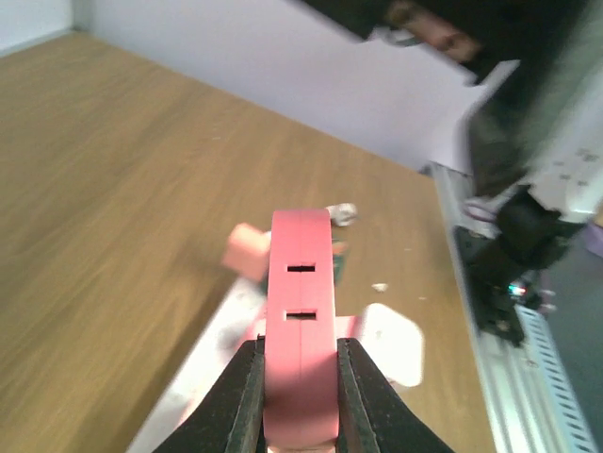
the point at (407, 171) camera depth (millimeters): 707
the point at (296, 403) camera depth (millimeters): 79
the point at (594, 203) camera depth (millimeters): 399
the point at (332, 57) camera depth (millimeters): 657
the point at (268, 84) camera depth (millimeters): 702
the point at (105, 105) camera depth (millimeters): 516
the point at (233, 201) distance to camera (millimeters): 468
